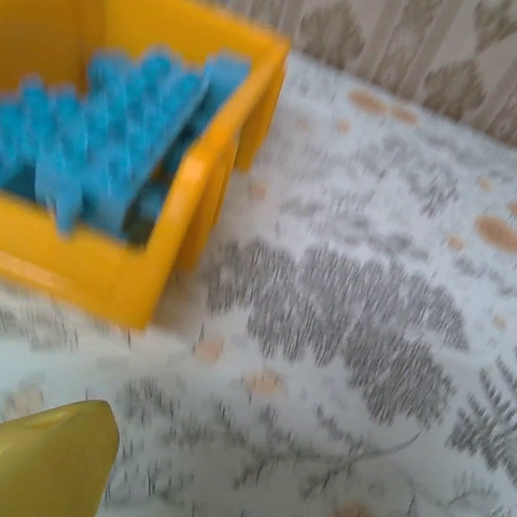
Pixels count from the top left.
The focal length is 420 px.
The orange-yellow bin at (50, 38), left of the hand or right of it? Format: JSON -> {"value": "left"}
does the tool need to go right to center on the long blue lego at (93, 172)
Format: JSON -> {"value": false}
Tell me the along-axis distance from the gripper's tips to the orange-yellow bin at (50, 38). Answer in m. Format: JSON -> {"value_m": 0.166}
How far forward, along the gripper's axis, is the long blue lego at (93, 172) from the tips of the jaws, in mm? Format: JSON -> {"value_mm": 75}
